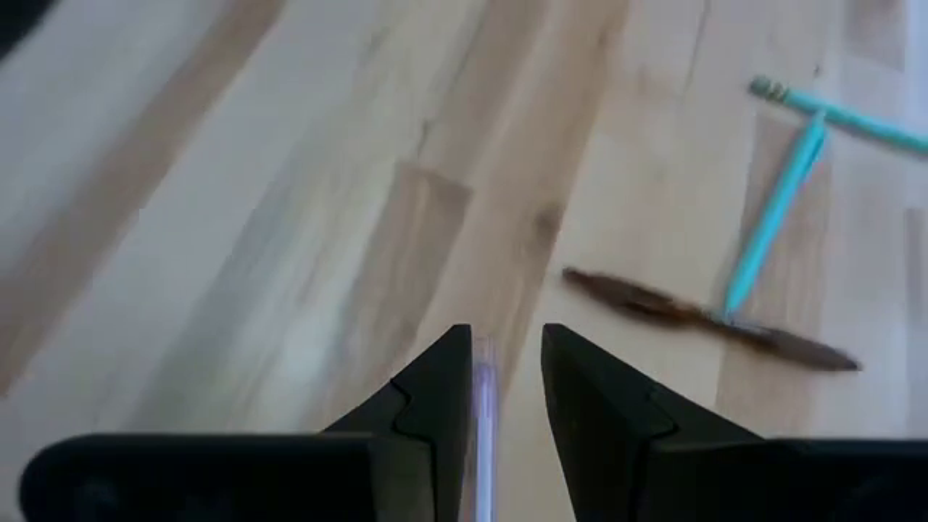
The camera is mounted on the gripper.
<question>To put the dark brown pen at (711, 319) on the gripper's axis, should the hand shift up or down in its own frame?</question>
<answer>Down.</answer>
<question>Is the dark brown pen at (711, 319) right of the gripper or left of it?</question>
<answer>Right.</answer>
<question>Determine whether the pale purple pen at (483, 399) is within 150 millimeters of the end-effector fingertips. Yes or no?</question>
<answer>Yes.</answer>
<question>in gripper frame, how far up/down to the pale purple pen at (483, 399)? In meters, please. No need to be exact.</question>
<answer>Down by 0.06 meters.</answer>
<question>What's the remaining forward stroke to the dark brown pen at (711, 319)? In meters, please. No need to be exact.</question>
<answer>0.10 meters.</answer>
